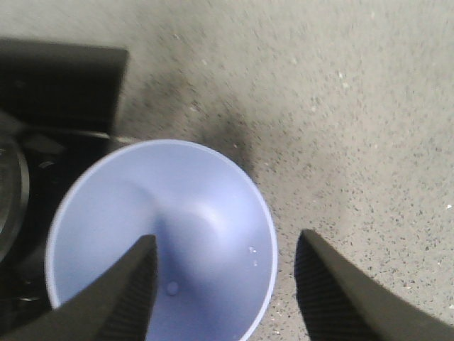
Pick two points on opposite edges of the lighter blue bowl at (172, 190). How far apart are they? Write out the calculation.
Real size ≈ 14.7 cm
Opposite edges: (62, 203), (274, 278)
Apparent size = √((274 - 62)² + (278 - 203)²) = 225 px
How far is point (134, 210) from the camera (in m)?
0.282
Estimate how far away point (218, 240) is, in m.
0.281
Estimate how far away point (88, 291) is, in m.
0.079
